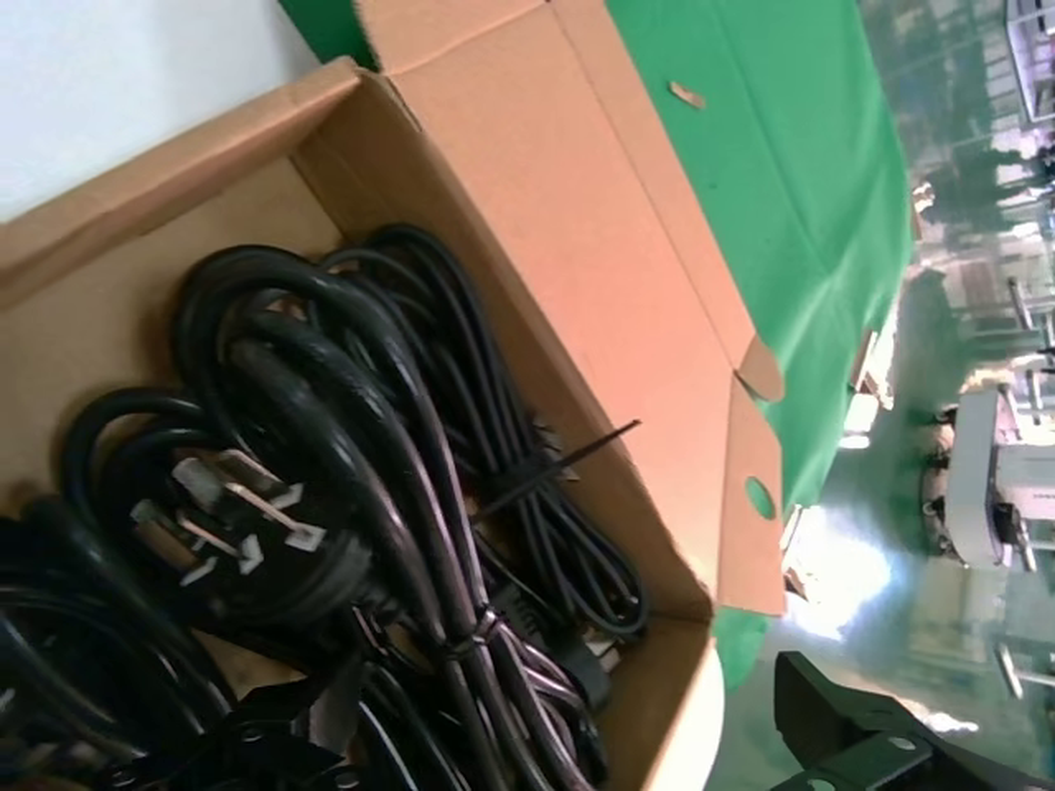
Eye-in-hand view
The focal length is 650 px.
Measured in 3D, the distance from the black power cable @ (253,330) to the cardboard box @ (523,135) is 13.7 cm.
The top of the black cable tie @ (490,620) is 7.0 cm above the tabletop.
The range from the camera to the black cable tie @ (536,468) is 22.5 cm.
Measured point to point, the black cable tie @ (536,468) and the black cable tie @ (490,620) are 6.7 cm apart.
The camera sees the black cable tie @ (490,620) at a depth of 16.8 cm.
